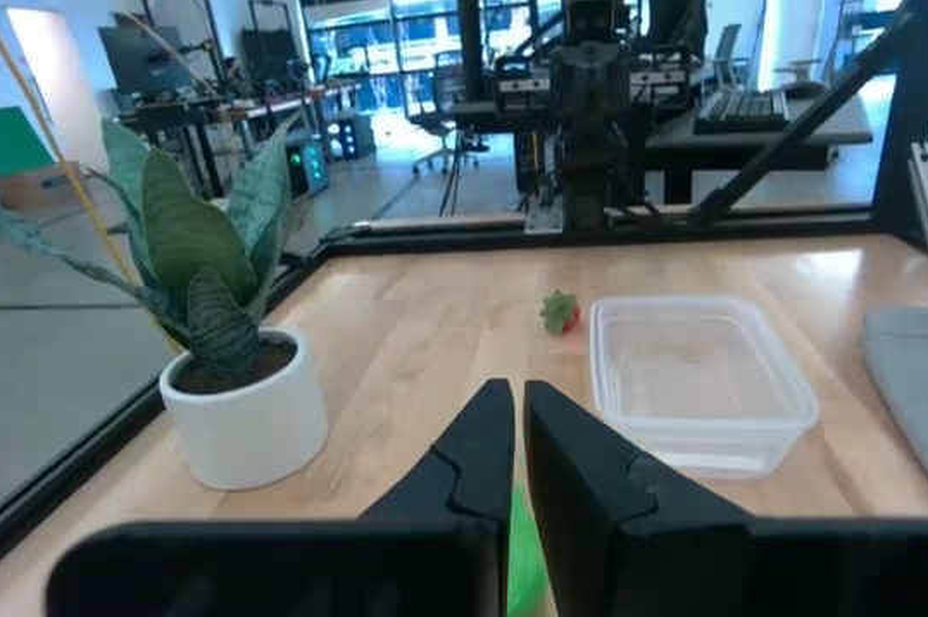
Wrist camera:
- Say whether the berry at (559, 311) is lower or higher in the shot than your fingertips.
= higher
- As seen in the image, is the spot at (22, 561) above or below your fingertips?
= below
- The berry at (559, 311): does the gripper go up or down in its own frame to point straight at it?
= down
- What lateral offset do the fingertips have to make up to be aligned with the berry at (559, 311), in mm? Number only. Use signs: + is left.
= -73
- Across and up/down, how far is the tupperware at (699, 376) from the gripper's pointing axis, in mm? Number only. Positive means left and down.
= [-169, 141]
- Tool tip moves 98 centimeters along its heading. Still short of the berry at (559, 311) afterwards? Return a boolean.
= false
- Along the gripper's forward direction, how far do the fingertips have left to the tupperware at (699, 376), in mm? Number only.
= 298
